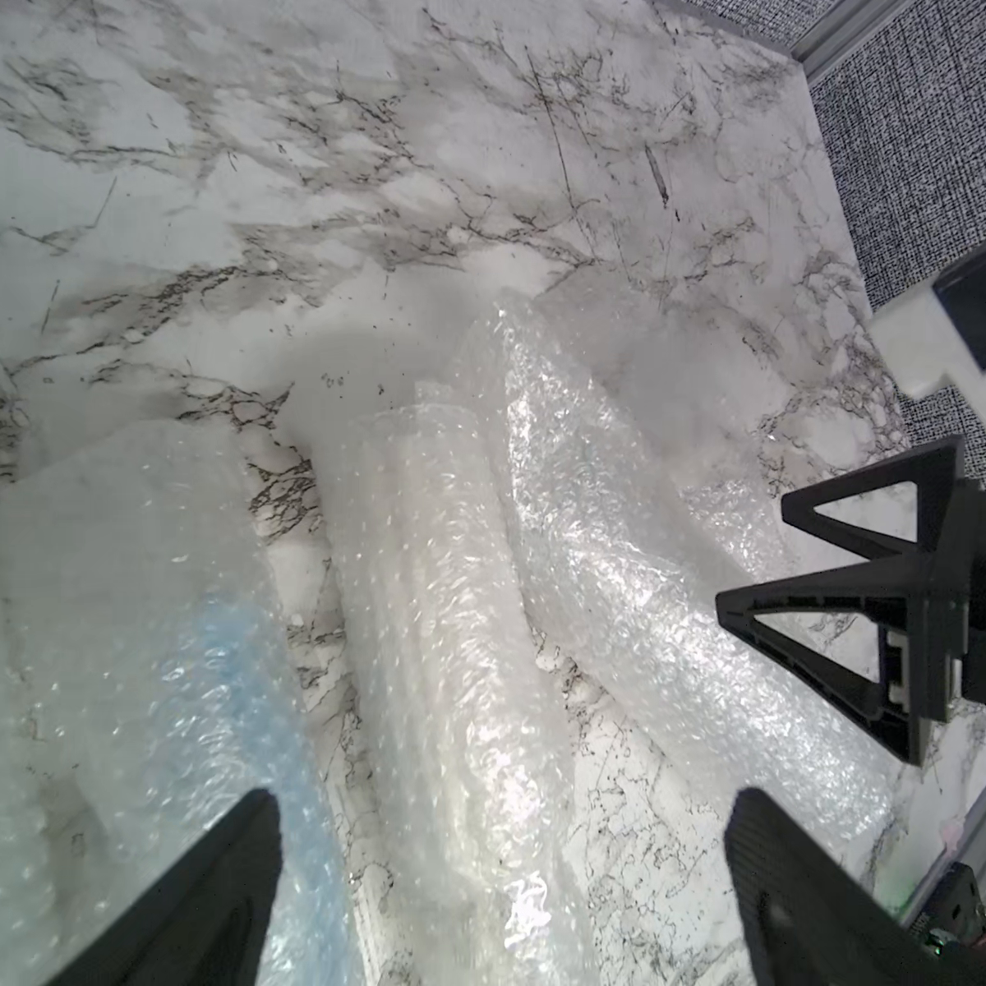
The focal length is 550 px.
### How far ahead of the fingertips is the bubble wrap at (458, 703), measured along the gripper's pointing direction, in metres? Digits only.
0.078

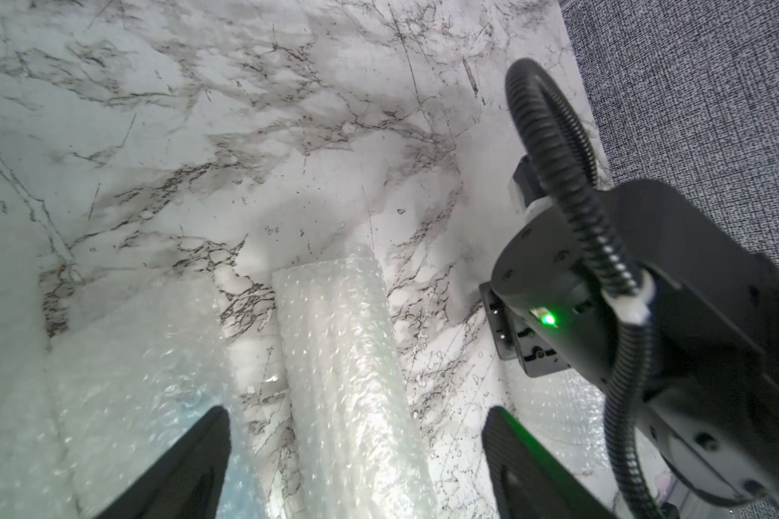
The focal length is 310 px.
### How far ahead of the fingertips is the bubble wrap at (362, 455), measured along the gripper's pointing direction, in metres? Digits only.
0.037

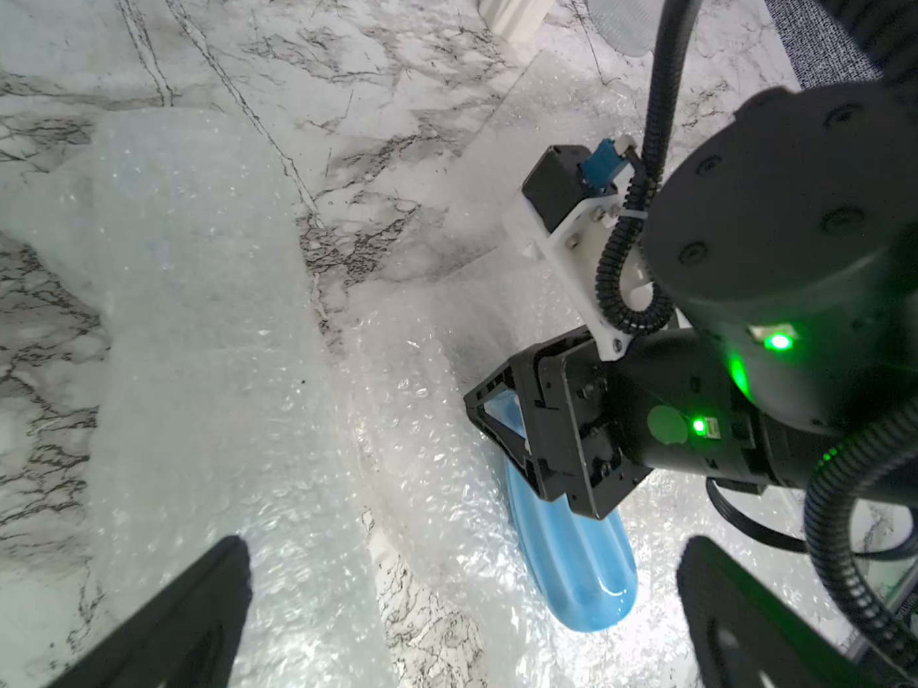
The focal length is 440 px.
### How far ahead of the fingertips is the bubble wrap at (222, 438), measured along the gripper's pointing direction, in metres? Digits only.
0.058

